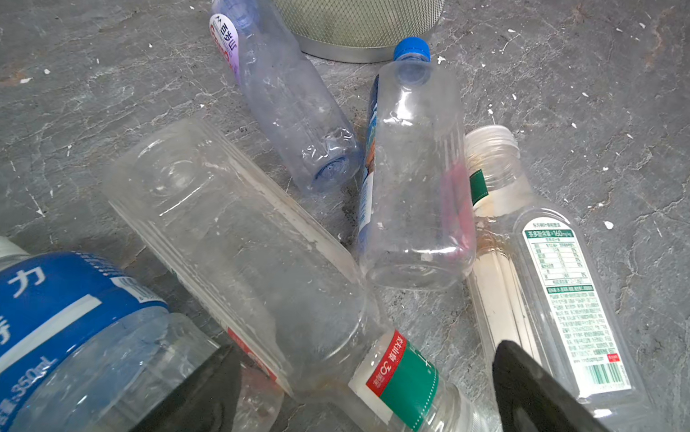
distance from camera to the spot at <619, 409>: 12.7 cm
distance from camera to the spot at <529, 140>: 25.8 cm
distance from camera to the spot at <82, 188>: 21.2 cm
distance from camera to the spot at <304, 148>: 18.0 cm
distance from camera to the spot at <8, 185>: 20.9 cm
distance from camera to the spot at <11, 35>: 25.7 cm
